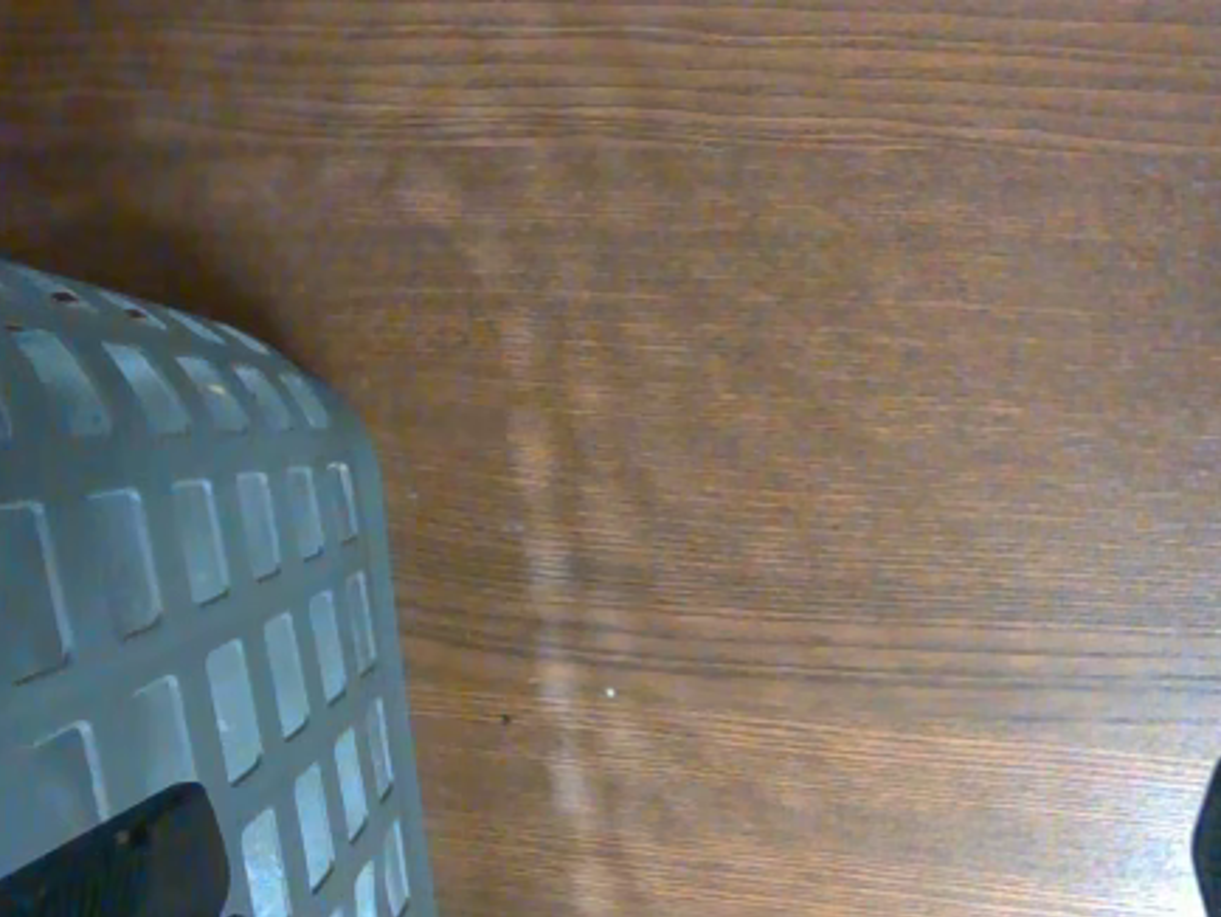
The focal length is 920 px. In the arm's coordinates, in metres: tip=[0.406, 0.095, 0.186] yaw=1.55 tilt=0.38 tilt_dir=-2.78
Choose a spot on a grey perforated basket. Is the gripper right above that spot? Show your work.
Grey perforated basket: at (88, 578)
Spot straight below the gripper: (774, 551)
Gap right in the image ≈ -0.107 m
Gap up in the image ≈ 0.015 m (measured parallel to the ground, though from here the point appears below the landing spot)
Image right, in the arm's axes = (cos(yaw), sin(yaw)) = (cos(1.55), sin(1.55)) = (0.021, 1.000)
Image up, in the arm's axes = (-sin(yaw), cos(yaw)) = (-1.000, 0.021)
Move = gap right · image right + gap up · image up = -0.107 · (0.021, 1.000) + 0.015 · (-1.000, 0.021) = (-0.017, -0.107) m
Target = tip + move = (0.406, 0.095) + (-0.017, -0.107) = (0.389, -0.012) m
Distance to move = √((-0.017)² + (-0.107)²) = 0.108 m
Lined up (within 0.02 m)? 0.108 ≥ 0.02, so no
